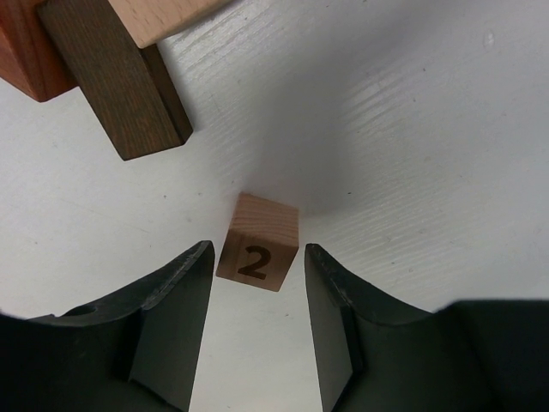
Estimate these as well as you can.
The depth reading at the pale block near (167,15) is 9.4 cm.
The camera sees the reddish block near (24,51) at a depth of 10.6 cm.
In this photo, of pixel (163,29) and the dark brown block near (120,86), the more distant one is the dark brown block near (120,86).
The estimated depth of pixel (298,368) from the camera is 24.2 cm.
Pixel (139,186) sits 16.2 cm from the camera.
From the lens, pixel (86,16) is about 10.8 cm away.
